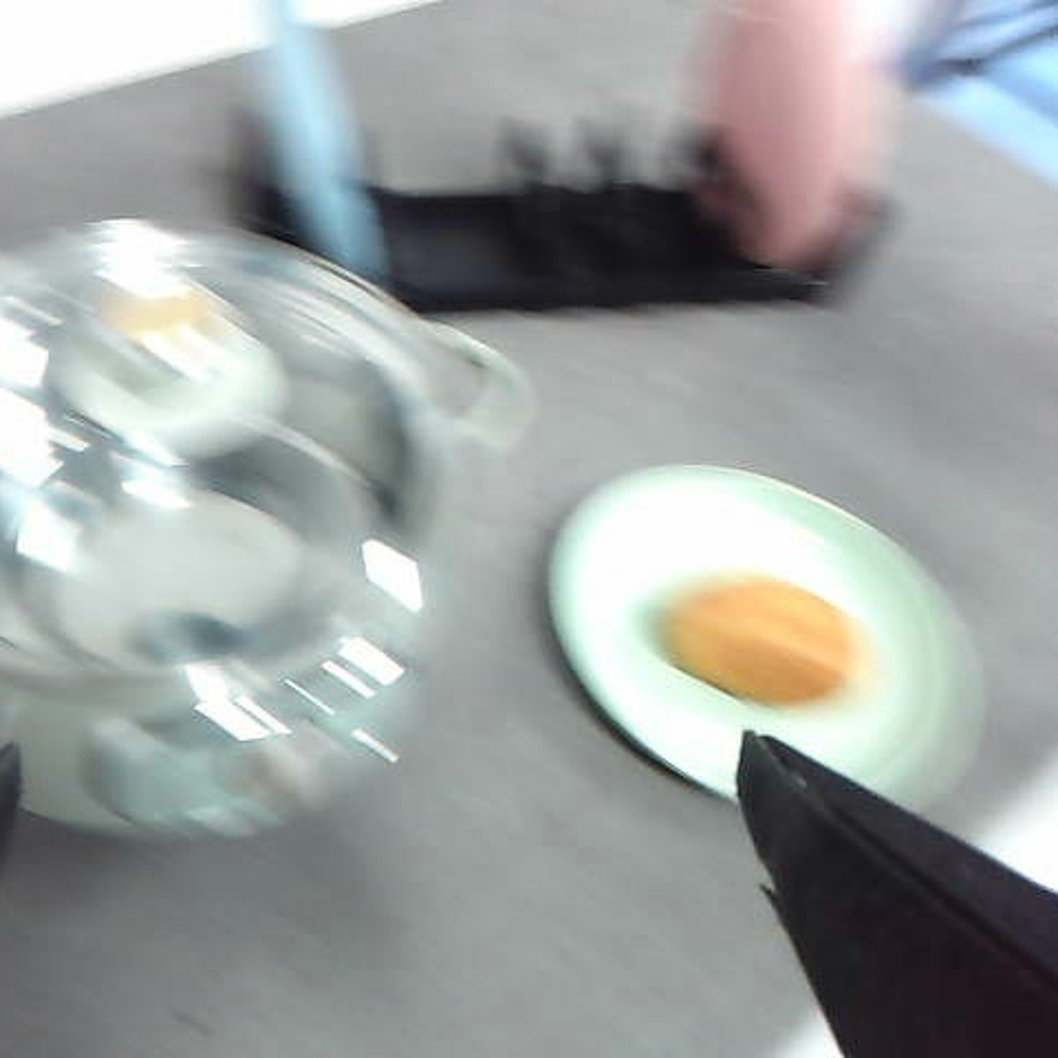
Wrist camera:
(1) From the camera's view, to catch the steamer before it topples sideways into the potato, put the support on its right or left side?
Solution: Right.
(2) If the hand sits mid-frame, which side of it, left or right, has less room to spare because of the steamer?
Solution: Left.
